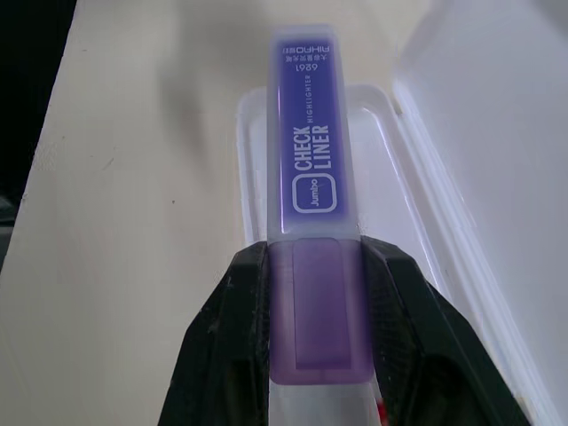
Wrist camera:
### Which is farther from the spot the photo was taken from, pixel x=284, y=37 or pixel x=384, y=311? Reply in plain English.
Pixel x=284, y=37 sits farther back.

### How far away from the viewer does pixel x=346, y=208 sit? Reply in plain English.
9.6 cm or so.

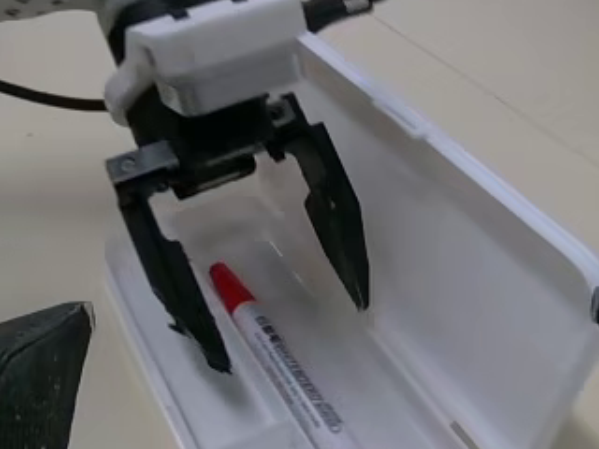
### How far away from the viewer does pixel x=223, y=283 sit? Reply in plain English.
33.5 cm or so.

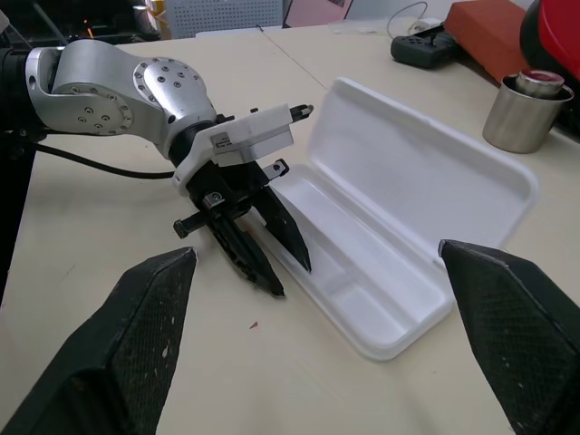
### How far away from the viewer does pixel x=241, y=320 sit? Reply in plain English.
25.3 cm or so.

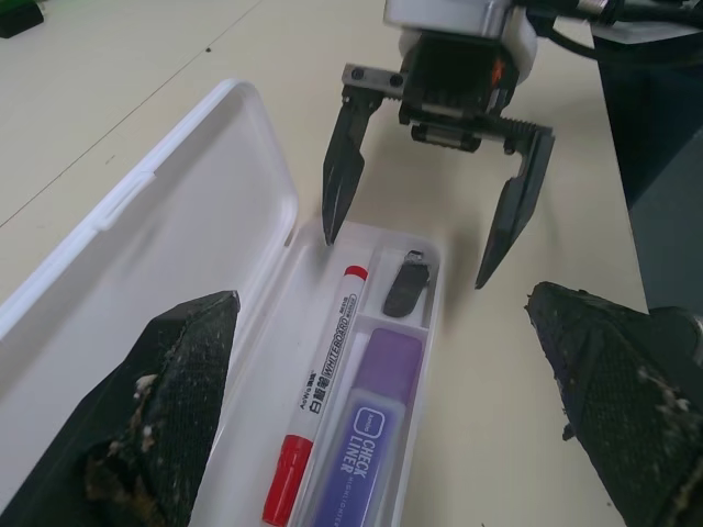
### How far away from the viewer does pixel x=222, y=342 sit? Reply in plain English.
9.2 cm or so.

